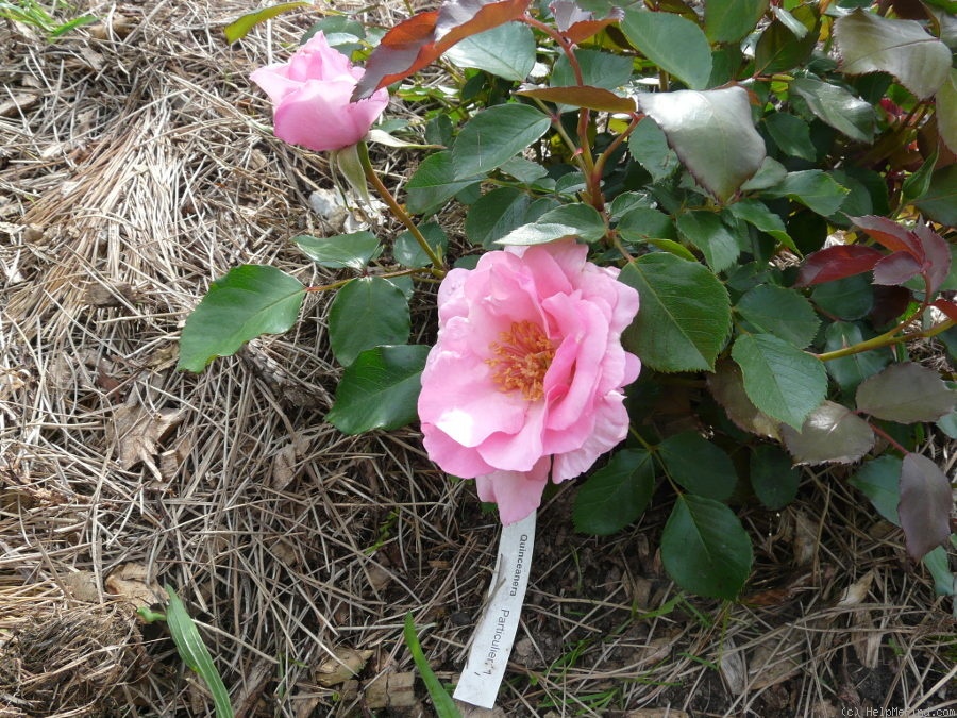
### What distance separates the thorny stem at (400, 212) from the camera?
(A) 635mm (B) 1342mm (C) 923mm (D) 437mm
(D)

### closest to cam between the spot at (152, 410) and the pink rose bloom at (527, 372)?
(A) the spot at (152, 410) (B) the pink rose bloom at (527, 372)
(B)

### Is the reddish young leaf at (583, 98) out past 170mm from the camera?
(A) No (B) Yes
(B)

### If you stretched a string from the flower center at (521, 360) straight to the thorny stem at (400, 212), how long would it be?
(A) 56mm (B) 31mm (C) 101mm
(C)

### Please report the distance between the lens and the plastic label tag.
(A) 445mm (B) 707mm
(A)

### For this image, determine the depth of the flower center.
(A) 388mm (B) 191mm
(A)

